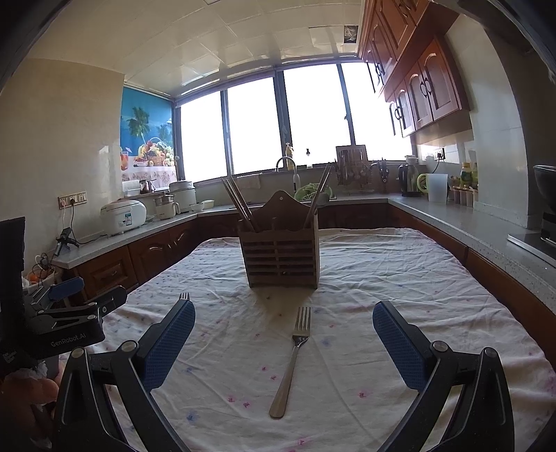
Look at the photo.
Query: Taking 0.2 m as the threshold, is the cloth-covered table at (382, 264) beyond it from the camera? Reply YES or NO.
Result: YES
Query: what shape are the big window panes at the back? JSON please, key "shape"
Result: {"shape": "rectangular"}
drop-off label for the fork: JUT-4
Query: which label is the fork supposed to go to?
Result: JUT-4
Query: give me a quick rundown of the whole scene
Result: It's a kitchen seen from a gripper over a table covered with a pale cloth. A fork lies on the cloth with a brown holder of sticks standing behind it. Counters with appliances run around the room, with bright windows at the back and wooden cabinets up on the right.
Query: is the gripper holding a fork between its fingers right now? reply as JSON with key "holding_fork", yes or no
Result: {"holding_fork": "no"}
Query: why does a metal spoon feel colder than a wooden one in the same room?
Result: Metal conducts heat away from your hand faster than wood does.
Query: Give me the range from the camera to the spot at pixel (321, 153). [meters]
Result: 1.97 m
